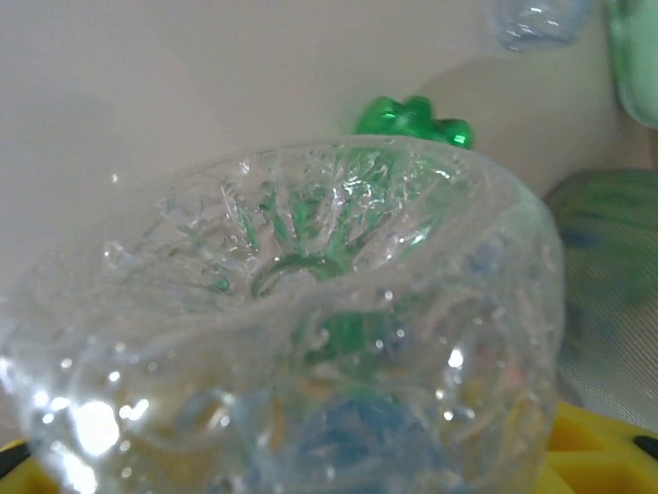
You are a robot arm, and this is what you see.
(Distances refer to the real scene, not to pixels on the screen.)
Between the spot at 226,138 and the spot at 532,180, how far is it?
=> approximately 255 millimetres
The spot at 532,180 or the spot at 613,408: which one is nearer the camera?
=> the spot at 613,408
Depth-wise, the spot at 596,32 or the spot at 166,128: which comes first?
=> the spot at 166,128
Camera-to-spot at 158,95 range?
=> approximately 175 millimetres
distance from camera to the spot at 583,172?
=> approximately 360 millimetres
Let me know the depth of the spot at 226,138.
=> approximately 195 millimetres
Quick check: how far is the spot at 158,95 from the spot at 166,128?
=> approximately 14 millimetres
